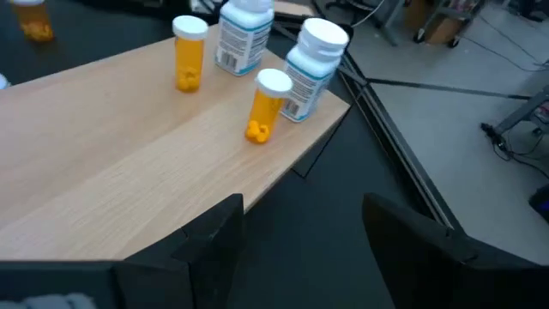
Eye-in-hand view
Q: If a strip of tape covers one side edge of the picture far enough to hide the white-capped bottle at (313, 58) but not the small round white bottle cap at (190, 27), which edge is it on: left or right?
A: right
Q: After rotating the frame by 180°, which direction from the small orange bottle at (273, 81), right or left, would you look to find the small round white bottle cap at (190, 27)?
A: right
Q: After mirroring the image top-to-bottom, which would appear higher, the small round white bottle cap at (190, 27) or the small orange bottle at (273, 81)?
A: the small orange bottle
